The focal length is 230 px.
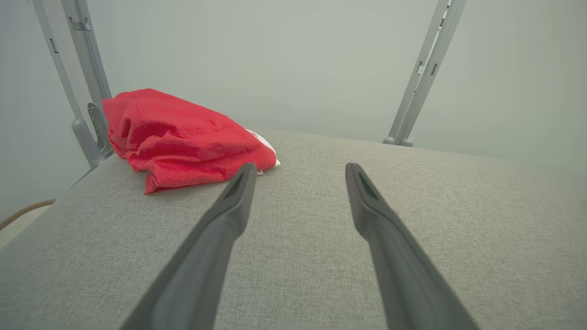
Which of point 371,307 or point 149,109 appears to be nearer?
point 371,307

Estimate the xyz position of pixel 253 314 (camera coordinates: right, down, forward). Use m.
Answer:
(-0.032, 0.129, 0.181)

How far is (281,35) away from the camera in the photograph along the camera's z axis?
0.625 m

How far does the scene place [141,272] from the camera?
198mm

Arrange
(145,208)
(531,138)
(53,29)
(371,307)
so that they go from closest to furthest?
(371,307) → (145,208) → (53,29) → (531,138)

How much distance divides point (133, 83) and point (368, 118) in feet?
2.553

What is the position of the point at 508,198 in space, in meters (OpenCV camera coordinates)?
(0.340, 0.065, 0.340)

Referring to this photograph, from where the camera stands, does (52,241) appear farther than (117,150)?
No

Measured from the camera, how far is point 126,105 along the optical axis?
0.267 m

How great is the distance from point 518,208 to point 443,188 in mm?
113

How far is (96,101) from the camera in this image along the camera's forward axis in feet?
2.289

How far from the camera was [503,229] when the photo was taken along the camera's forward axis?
0.281 m

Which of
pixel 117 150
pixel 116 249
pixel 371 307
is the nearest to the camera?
pixel 371 307

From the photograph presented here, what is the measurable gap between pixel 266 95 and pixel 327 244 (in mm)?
578

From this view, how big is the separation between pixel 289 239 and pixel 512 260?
25.8cm

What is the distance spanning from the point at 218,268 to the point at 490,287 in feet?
0.935

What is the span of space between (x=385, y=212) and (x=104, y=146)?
909 millimetres

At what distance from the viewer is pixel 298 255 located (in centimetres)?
22.5

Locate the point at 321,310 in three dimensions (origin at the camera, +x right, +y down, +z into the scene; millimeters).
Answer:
(24, 130, 187)

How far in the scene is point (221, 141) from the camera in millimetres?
268

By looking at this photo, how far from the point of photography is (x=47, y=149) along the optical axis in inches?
20.91

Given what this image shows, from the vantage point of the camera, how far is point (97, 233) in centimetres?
22.5

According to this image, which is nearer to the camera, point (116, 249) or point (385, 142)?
point (116, 249)
